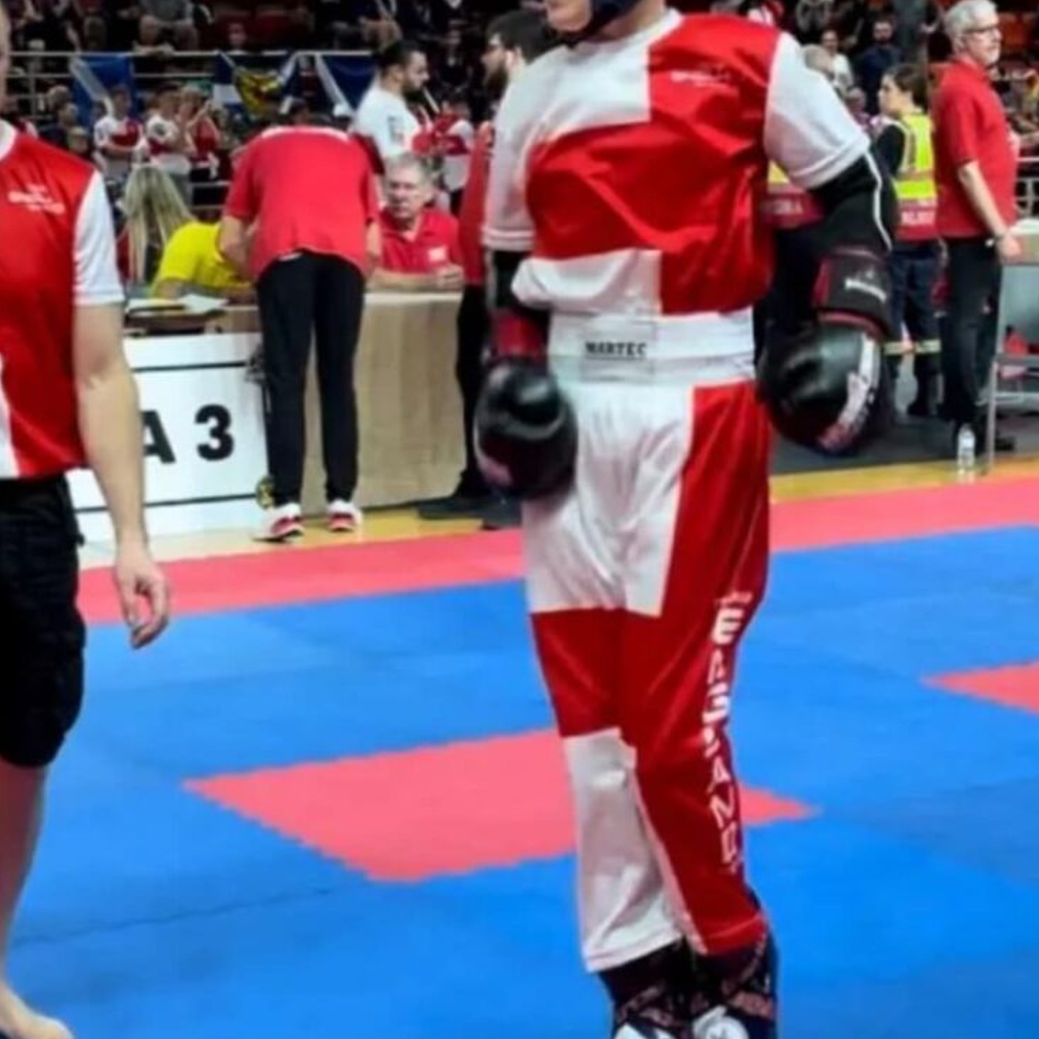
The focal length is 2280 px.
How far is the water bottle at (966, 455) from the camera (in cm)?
1035.9
